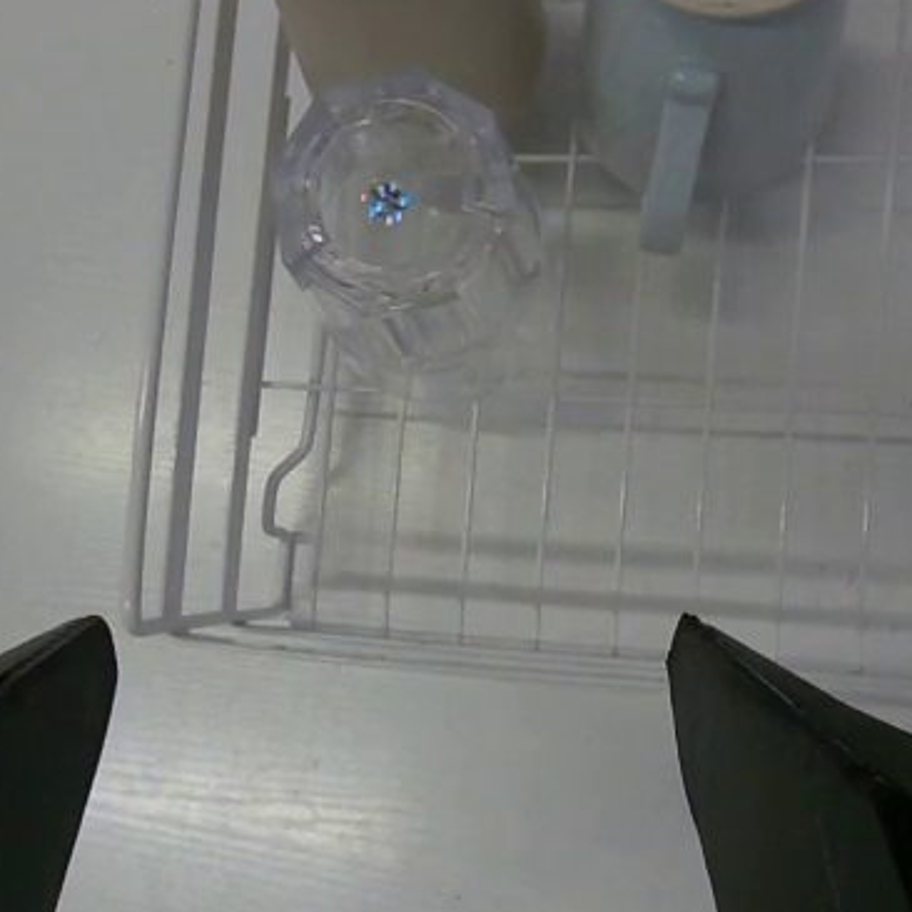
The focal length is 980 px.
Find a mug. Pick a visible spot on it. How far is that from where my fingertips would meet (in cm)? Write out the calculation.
Where the fingertips would meet: at (386, 647), depth: about 14.9 cm
Mug: at (713, 31), depth: about 25.0 cm
Forward = object depth - fingertip depth = 25.0 - 14.9 = 10.1 cm
Right of the fingertips: about 8.1 cm
Down from the fingertips: about -14.6 cm
Total distance = sqrt(forward^2 + right^2 + down^2) = sqrt(10.1^2 + 8.1^2 + (-14.6)^2) = 19.5 cm
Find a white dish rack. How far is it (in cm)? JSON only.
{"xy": [880, 432], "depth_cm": 35.8}
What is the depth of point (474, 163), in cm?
25.4
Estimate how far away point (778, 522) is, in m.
0.363
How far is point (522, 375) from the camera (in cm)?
38.1
